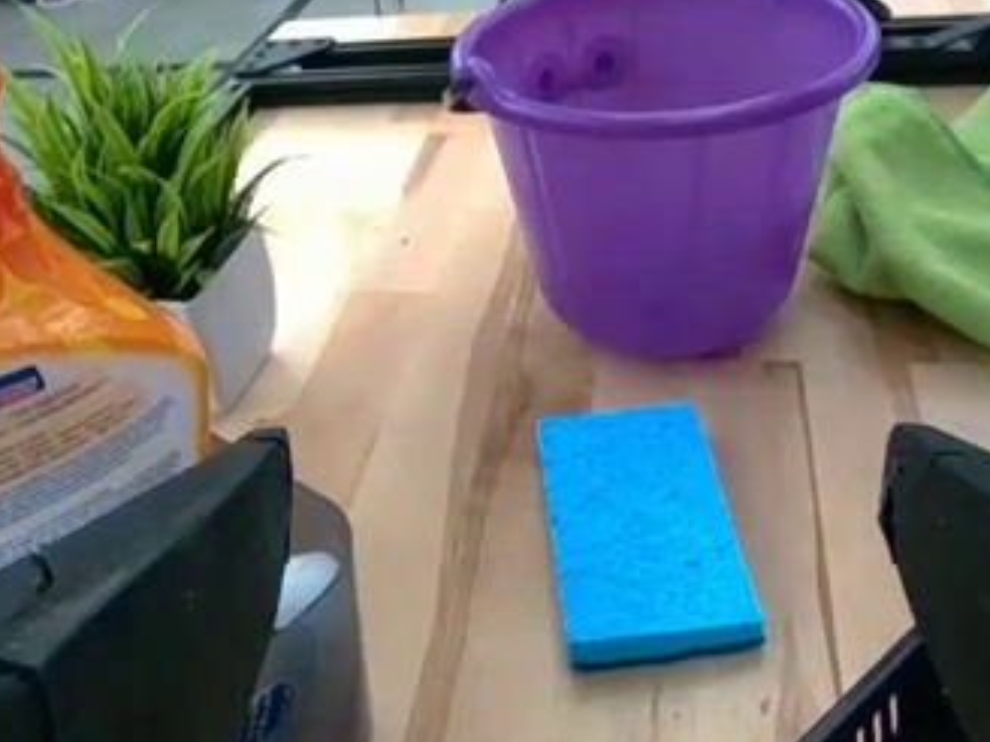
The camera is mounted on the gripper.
A speaker who always confuses left and right asks for 'the left one' of the blue sponge located at column 653, row 574 and the potted plant located at column 137, row 131 in this picture. Which do they actually want, the potted plant located at column 137, row 131 or the blue sponge located at column 653, row 574?
the blue sponge
If this photo were printed on thin paper and viewed through the back against a light, would the potted plant located at column 137, row 131 appear to the left or right of the blue sponge located at column 653, row 574?
right
Sweeping upward from the bottom border of the picture, would the blue sponge located at column 653, row 574 be reached before the potted plant located at column 137, row 131?
yes
